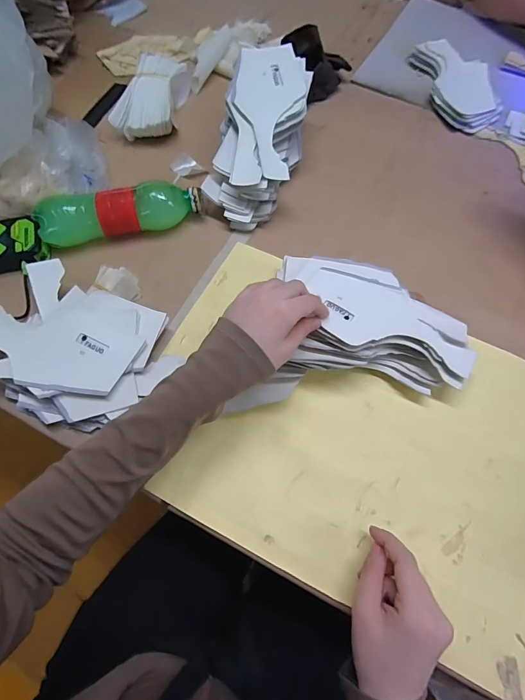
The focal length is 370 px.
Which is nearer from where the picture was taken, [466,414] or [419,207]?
[466,414]

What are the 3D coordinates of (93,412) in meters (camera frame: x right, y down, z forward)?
(-0.172, 0.064, 0.377)

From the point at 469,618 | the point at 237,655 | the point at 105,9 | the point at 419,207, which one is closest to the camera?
the point at 469,618

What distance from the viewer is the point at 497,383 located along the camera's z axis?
0.41 meters

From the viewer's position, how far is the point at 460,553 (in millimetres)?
348

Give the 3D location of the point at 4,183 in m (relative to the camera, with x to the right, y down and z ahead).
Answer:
(-0.322, -0.208, 0.464)

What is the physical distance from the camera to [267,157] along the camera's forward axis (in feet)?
1.47

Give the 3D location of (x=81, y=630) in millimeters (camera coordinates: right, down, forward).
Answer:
(-225, 350, 460)

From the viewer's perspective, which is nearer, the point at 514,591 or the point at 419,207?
the point at 514,591

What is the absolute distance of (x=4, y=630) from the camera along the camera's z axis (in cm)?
25.0

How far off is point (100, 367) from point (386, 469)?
31.4 cm

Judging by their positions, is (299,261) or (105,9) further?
(105,9)

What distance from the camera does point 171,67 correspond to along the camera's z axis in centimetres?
55.8

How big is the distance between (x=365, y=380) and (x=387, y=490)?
11.5 centimetres

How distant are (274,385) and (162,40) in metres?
0.64

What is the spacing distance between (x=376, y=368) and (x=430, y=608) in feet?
0.71

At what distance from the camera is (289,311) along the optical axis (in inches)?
12.64

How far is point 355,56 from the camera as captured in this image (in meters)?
0.64

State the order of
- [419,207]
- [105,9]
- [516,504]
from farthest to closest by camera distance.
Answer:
[105,9], [419,207], [516,504]

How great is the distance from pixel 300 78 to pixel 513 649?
0.65 metres

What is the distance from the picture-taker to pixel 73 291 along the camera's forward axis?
1.350 feet

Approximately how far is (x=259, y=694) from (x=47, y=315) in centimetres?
46.9

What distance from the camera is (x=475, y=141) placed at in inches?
21.58
